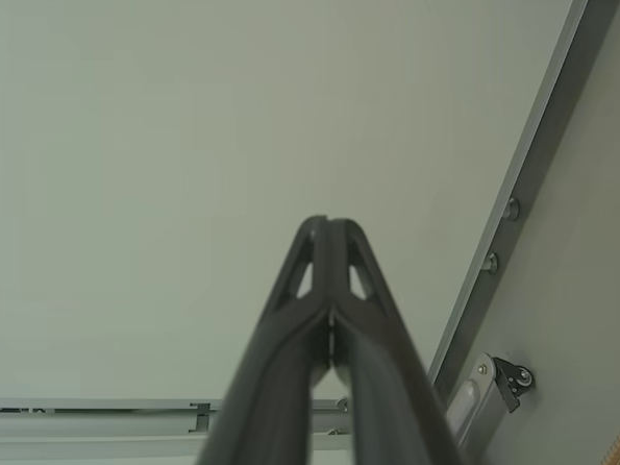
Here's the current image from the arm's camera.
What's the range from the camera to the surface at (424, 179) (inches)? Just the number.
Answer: 28.0
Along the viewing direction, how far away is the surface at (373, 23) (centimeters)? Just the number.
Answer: 58.2
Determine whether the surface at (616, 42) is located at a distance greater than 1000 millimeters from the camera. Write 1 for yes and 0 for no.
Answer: 0
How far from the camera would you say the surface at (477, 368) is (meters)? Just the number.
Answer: 0.788
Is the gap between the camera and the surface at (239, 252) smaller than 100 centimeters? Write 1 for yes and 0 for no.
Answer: 1
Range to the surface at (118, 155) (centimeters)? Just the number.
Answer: 63.8
